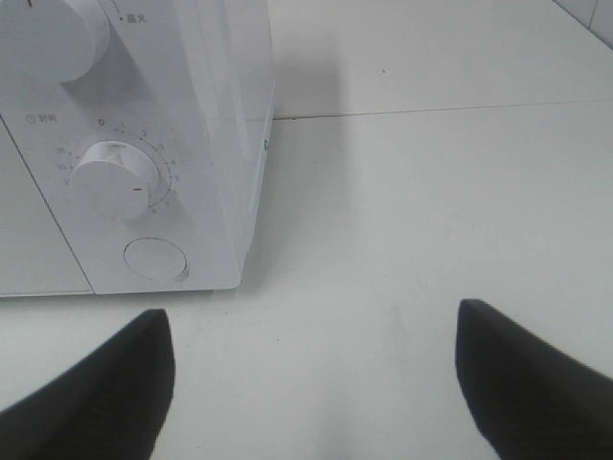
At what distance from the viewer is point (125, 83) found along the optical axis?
0.212 metres

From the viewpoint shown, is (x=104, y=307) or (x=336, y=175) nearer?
(x=104, y=307)

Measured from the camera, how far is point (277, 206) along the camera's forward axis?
0.391 meters

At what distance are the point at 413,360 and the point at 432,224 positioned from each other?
0.420 feet

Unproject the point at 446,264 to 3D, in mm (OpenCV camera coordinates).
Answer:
(99, 36, 340)

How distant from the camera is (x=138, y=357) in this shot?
110 millimetres

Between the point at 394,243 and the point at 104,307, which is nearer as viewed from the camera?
the point at 104,307

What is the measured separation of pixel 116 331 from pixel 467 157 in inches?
16.01

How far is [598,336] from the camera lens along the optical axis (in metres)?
0.291

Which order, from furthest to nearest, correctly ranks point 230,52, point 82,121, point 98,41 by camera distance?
point 230,52 > point 82,121 > point 98,41

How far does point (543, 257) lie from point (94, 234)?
29.8 cm

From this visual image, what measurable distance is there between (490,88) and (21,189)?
0.499 metres

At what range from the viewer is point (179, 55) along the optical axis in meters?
0.204

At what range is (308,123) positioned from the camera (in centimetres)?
50.2

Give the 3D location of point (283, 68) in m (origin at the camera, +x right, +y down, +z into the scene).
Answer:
(-0.030, -0.184, 0.612)

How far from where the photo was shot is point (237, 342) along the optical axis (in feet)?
0.945

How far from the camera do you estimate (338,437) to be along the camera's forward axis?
9.54 inches

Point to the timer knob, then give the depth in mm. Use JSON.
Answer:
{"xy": [116, 183], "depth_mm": 228}
